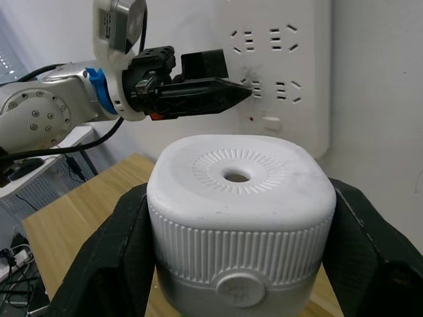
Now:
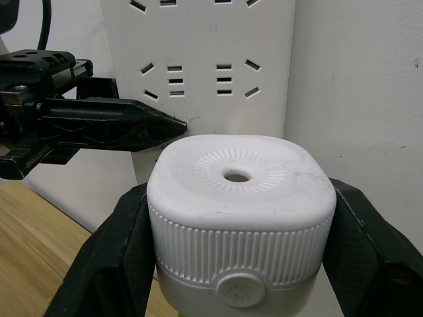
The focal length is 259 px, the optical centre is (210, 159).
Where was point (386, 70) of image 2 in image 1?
out of view
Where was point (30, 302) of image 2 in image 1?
hidden
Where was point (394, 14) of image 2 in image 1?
out of view
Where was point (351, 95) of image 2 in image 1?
[404, 18]
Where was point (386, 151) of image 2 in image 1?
out of view
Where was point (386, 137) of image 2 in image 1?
out of view
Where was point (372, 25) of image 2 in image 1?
out of view
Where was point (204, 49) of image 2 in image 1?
[263, 9]
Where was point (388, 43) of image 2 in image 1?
out of view
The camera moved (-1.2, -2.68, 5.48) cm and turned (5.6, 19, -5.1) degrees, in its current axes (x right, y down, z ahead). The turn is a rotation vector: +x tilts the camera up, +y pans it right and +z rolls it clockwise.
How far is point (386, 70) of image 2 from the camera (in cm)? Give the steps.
In image 1: out of view, so can't triangulate
Estimated depth ≈ 13.6 cm
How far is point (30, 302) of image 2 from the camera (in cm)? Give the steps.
In image 1: hidden, so can't triangulate
Estimated depth ≈ 29.8 cm
